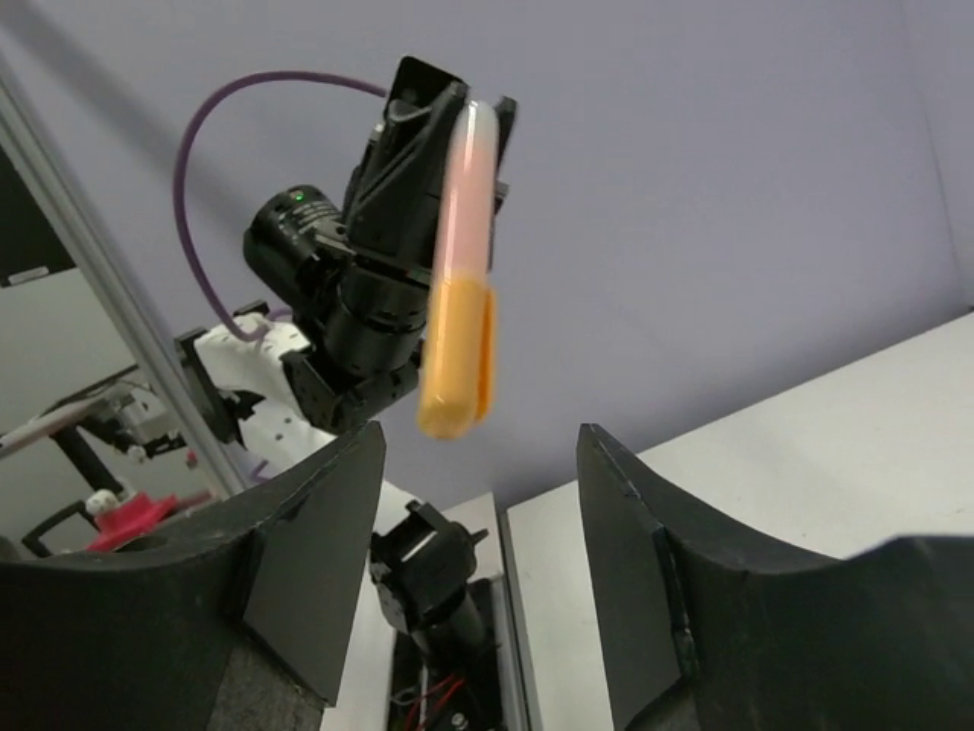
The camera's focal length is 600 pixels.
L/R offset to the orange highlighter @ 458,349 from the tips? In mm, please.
5 mm to the left
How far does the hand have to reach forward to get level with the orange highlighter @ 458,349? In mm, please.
22 mm
